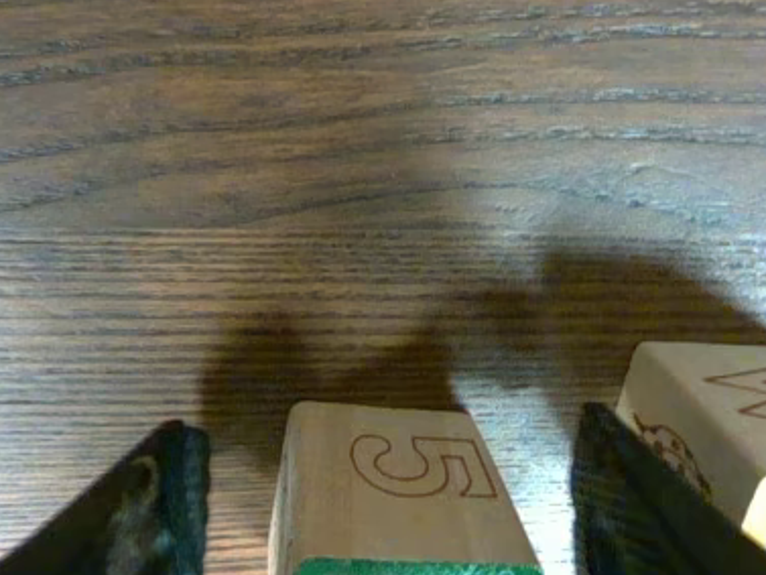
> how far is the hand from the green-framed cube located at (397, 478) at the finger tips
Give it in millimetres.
about 12 millimetres
